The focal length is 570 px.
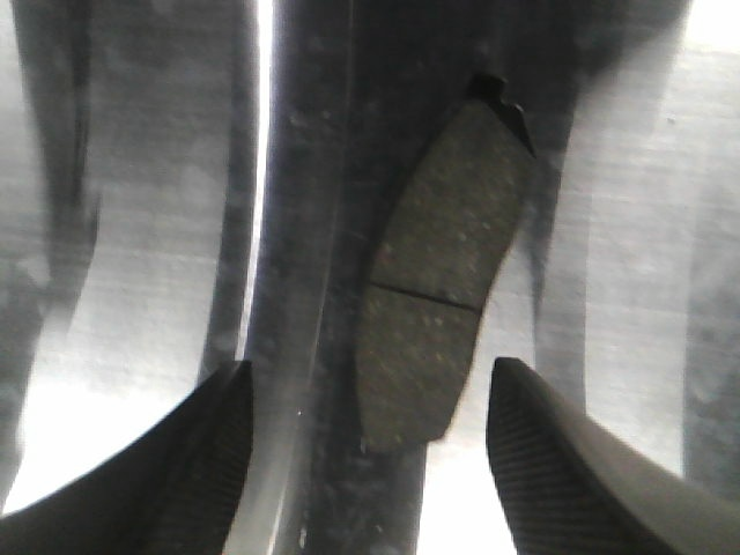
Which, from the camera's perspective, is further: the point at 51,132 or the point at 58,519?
the point at 51,132

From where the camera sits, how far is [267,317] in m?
0.187

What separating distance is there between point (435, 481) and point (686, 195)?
11.7 centimetres

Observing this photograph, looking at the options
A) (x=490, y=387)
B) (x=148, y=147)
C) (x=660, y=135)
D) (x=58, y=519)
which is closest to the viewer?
(x=58, y=519)

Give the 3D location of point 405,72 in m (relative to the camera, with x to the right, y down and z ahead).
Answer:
(0.011, -0.055, 0.167)

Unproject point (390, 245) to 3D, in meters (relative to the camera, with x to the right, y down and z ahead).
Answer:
(0.006, -0.004, 0.169)

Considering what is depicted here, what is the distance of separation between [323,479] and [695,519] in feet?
0.495

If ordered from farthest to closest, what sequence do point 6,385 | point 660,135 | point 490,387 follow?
point 6,385 > point 660,135 > point 490,387

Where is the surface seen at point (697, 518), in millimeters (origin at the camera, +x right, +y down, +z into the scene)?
(36, 28, 62)

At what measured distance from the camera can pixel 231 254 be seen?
185mm

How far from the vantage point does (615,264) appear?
0.552ft

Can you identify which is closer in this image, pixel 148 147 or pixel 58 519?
pixel 58 519

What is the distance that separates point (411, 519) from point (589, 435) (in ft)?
0.424

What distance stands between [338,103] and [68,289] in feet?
0.365

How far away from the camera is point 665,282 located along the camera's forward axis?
16.7 cm

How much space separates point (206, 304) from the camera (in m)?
0.189

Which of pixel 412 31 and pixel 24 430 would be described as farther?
pixel 24 430

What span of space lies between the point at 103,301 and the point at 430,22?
13.8cm

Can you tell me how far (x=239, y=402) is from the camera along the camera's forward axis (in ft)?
0.340

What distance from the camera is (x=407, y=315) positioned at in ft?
0.556

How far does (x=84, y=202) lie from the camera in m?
0.187

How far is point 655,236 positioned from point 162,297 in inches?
6.08

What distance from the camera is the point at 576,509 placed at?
7.2 centimetres
